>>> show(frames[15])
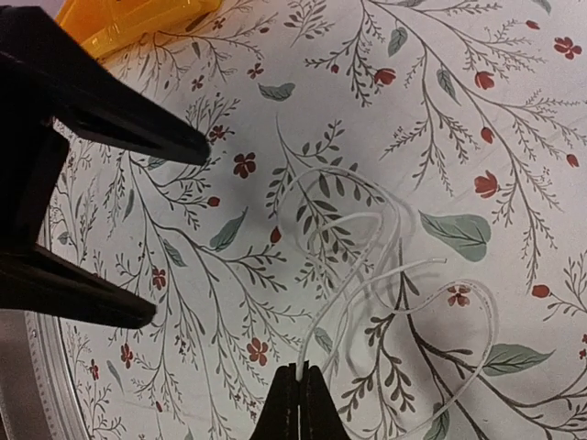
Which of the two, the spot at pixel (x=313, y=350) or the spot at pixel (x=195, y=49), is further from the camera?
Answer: the spot at pixel (x=195, y=49)
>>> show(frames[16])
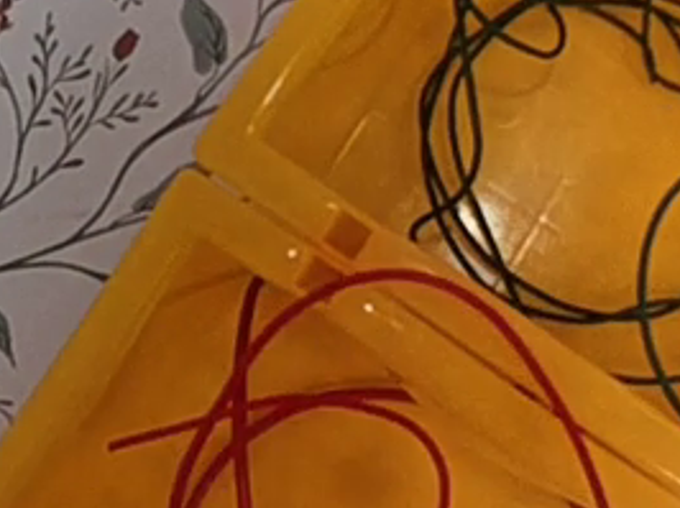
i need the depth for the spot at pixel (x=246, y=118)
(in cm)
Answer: 16.3 centimetres
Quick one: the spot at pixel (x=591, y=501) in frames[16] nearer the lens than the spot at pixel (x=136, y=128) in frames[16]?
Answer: yes
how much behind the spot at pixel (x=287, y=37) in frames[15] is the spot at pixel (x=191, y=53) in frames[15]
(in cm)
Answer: 4.5 centimetres
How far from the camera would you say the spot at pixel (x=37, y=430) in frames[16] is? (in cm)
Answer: 16.3 centimetres
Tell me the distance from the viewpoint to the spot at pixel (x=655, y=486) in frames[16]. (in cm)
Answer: 15.0 centimetres
